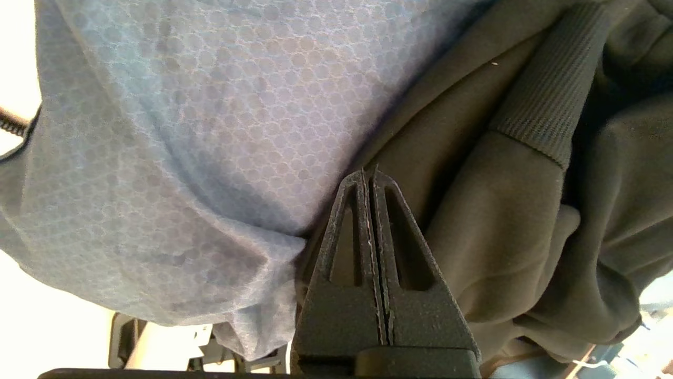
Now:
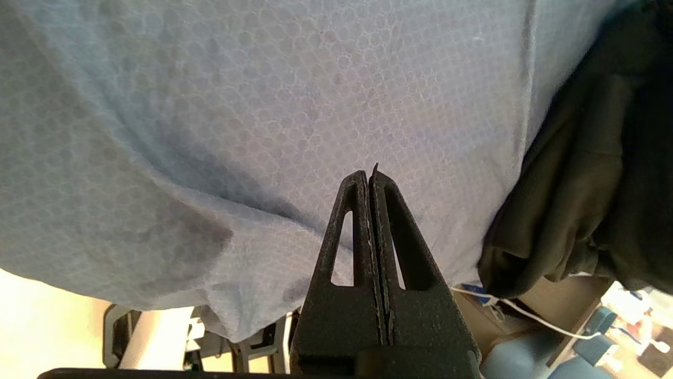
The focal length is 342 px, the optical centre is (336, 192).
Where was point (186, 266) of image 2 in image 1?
[217, 290]
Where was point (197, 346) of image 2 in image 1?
[201, 354]
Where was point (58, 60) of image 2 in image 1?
[117, 94]
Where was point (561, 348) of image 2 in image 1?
[565, 374]
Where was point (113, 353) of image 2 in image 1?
[118, 356]
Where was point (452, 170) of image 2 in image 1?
hidden
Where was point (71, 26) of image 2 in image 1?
[131, 62]
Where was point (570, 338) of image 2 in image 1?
[574, 365]
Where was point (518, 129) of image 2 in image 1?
hidden
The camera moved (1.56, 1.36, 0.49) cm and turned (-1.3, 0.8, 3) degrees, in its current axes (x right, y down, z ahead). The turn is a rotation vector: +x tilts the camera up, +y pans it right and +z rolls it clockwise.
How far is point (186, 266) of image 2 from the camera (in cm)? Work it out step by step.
Match in image 1: (217, 290)
Lens distortion: small
Corrected for the turn = (217, 290) rotated by (1.3, -0.8, -3) degrees = (218, 288)
Parallax in x = 218 − 186 = 32 px
Pixels from centre = 218 − 336 = -118 px
Depth = (focal length × move right − pixels from centre × move ahead) / parallax = (342 × 1.56 − (-118) × 0.49) / 32 = (533.52 − (-57.82)) / 32 = 591.34 / 32 = 18.5 cm
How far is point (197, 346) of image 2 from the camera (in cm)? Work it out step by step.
Match in image 1: (201, 354)
Lens distortion: small
Corrected for the turn = (201, 354) rotated by (1.3, -0.8, -3) degrees = (205, 352)
Parallax in x = 205 − 197 = 8 px, too small to triangulate
Estimated depth ≈ 73.9 cm
